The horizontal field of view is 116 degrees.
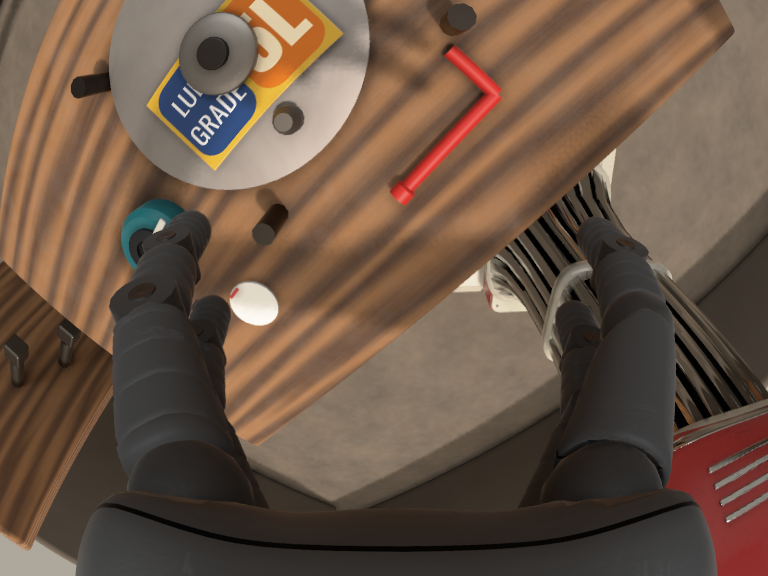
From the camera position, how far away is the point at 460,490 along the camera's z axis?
1.799 metres

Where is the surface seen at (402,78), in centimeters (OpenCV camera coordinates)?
(1.6, -17.9, 29.1)

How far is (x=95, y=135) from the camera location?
308mm

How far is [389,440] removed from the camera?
5.966 ft

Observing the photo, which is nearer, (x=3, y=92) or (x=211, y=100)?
(x=211, y=100)

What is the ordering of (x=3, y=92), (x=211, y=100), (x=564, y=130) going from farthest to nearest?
1. (x=3, y=92)
2. (x=564, y=130)
3. (x=211, y=100)

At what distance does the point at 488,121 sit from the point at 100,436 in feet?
7.025

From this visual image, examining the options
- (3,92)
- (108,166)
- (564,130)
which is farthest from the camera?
(3,92)

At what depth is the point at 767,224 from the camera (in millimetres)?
1095

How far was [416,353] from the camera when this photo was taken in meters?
1.491

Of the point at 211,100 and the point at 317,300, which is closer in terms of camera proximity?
the point at 211,100

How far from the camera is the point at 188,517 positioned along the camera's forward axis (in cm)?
3.2

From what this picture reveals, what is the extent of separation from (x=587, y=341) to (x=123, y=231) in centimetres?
41.5

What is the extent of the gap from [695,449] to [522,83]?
38.9 centimetres

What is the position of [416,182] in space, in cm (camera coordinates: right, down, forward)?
(2.9, -9.3, 32.6)

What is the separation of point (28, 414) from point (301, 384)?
64.6 cm

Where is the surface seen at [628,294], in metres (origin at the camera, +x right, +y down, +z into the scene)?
(0.057, 0.002, 0.076)

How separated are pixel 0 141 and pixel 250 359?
1.756 metres

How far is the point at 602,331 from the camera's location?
0.080 m

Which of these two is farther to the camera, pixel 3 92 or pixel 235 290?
pixel 3 92

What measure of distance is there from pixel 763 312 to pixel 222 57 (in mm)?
1858

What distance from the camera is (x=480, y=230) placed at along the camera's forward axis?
0.367 m

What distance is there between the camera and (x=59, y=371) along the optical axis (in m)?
0.630
